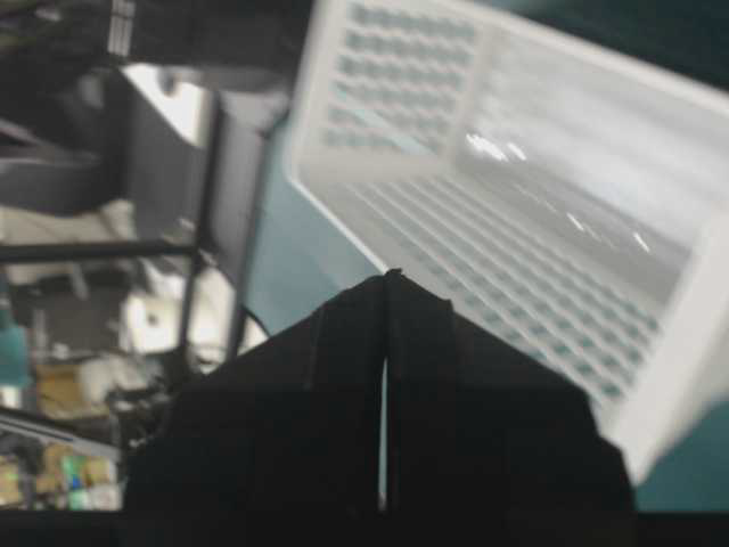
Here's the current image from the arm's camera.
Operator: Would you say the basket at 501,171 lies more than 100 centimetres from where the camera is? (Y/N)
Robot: N
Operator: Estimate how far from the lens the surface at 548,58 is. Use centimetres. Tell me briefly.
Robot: From the viewpoint of this photo, the surface at 548,58 is 41 centimetres away.
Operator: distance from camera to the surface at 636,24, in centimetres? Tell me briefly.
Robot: The camera is separated from the surface at 636,24 by 37 centimetres.
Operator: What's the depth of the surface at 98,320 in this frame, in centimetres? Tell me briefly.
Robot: From the viewpoint of this photo, the surface at 98,320 is 253 centimetres away.
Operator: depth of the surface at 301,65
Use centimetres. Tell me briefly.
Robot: Along the camera's viewing axis, the surface at 301,65 is 63 centimetres out.
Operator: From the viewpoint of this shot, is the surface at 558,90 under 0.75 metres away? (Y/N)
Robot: Y
